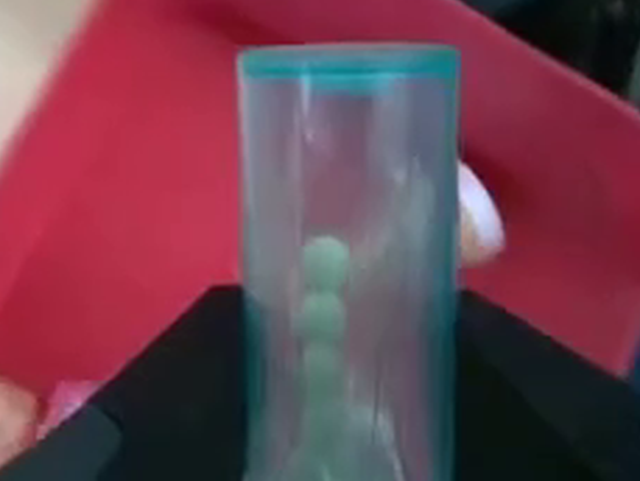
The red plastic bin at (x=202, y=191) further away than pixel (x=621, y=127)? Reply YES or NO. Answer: YES
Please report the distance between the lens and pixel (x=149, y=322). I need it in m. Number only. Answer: 0.22
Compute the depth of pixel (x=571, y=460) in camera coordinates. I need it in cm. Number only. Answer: 8
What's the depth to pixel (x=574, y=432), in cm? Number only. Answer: 8
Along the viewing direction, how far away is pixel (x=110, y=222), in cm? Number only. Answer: 22
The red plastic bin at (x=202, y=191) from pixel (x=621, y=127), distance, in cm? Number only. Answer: 10
